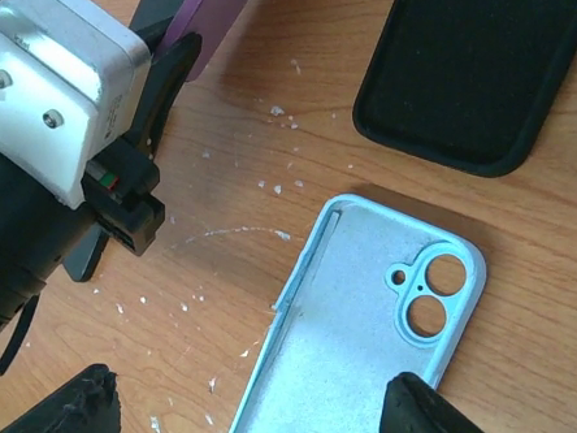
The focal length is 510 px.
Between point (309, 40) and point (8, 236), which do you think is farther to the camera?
point (309, 40)

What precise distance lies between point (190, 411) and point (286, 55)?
20.2 centimetres

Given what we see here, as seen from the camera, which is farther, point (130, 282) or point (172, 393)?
point (130, 282)

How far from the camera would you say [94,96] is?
14.6 centimetres

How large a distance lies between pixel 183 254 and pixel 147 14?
0.597ft

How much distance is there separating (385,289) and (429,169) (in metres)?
0.05

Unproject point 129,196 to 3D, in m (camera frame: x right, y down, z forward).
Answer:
(-0.063, -0.008, 0.197)

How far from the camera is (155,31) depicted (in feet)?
0.77

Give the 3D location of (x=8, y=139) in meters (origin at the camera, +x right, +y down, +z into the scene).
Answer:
(-0.099, -0.027, 0.172)

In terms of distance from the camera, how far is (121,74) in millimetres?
151

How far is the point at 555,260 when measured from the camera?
181 millimetres

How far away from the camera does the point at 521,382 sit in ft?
0.59

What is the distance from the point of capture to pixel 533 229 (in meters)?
0.19

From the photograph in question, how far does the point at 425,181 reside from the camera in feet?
0.70

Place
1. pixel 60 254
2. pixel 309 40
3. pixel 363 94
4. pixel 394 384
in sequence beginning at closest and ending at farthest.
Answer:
pixel 394 384 < pixel 60 254 < pixel 363 94 < pixel 309 40

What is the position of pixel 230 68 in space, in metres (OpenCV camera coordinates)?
(-0.035, -0.089, 0.304)

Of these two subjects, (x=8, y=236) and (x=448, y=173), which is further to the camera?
(x=448, y=173)

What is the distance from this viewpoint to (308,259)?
9.36 inches

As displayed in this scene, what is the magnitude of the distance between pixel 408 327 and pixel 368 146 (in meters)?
0.08

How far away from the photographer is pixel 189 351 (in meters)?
0.28

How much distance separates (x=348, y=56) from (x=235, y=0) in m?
0.07

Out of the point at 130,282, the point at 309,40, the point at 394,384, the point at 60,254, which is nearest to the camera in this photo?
the point at 394,384

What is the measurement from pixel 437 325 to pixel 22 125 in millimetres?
167
